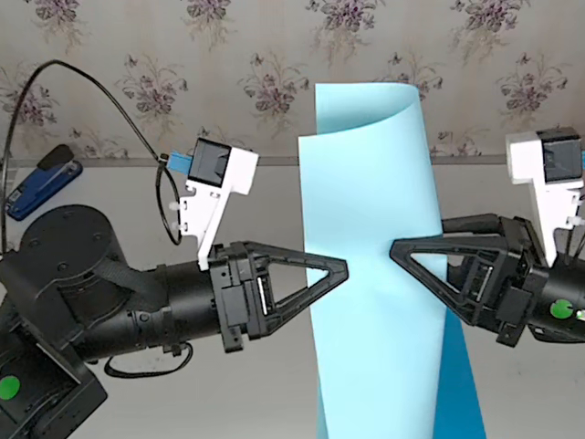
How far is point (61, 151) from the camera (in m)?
1.164
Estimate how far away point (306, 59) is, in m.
1.117
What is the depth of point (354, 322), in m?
0.504
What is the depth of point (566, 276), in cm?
47.2
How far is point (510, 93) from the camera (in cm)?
118.4
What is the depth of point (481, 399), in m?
0.935
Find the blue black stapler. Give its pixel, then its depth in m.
(58, 169), 1.169 m
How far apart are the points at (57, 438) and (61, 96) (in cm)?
83.3
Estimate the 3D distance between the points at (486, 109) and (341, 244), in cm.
80.1
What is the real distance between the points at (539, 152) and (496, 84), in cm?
77.0
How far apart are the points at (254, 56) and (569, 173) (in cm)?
75.8
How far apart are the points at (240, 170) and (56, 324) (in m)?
0.161
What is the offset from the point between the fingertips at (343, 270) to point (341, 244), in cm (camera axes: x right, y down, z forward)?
-0.1, -2.0, 0.0
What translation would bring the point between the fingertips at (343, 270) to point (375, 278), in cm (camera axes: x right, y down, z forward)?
2.4, 0.6, 0.2
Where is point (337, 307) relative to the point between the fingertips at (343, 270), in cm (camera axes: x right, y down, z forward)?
-0.5, 2.7, -0.1
